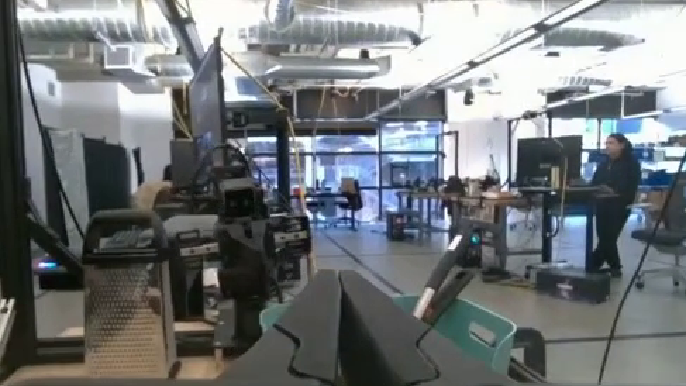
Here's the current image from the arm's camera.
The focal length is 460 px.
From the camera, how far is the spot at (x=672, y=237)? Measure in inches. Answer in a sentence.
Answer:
The estimated depth of the spot at (x=672, y=237) from the camera is 166.4 in.
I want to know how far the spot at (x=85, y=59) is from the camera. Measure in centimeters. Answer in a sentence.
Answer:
From where the picture was taken, the spot at (x=85, y=59) is about 453.7 cm away.
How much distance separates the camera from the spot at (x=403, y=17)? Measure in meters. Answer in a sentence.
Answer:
From the lens, the spot at (x=403, y=17) is about 4.433 m away.
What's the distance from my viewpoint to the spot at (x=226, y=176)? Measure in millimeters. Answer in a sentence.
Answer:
Looking through the camera, the spot at (x=226, y=176) is about 669 mm away.
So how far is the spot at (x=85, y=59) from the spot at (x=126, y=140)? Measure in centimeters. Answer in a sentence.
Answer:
The vector from the spot at (x=85, y=59) to the spot at (x=126, y=140) has a length of 98.0 cm.
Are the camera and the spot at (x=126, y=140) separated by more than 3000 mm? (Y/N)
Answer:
Y
